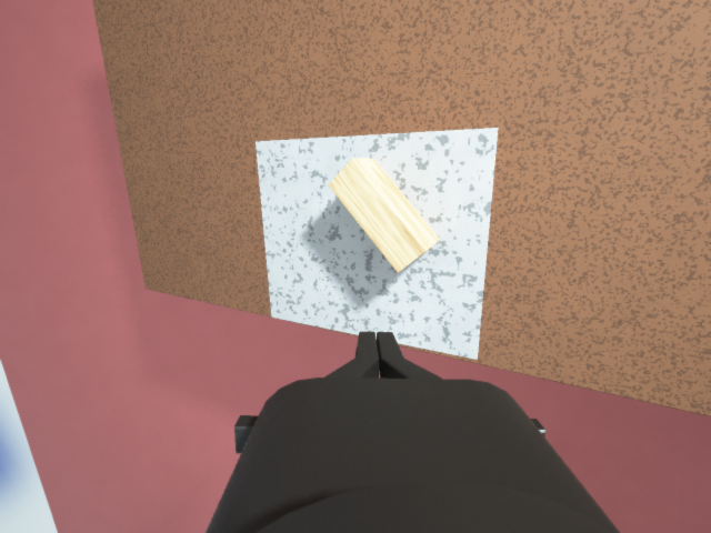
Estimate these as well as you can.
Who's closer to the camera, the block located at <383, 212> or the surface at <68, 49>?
the block located at <383, 212>
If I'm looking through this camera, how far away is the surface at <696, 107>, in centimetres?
approximately 30.4 cm
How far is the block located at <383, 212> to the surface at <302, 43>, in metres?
approximately 0.249 m
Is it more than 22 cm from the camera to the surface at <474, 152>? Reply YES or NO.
YES
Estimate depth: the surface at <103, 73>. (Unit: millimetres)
approximately 1841 mm
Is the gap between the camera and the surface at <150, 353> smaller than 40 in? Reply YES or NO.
NO
